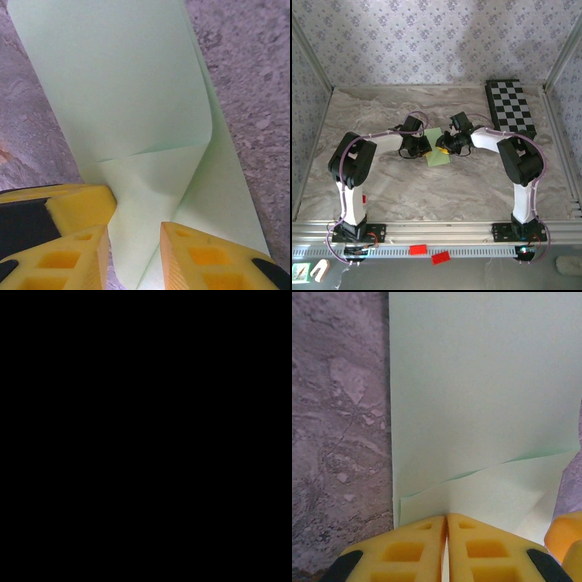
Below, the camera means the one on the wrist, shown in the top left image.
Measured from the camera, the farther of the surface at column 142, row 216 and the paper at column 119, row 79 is the surface at column 142, row 216.
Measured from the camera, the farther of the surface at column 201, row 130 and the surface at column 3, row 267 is the surface at column 201, row 130.
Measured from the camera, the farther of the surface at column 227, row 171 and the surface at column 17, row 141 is the surface at column 17, row 141.
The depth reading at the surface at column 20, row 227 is 3.9 in.
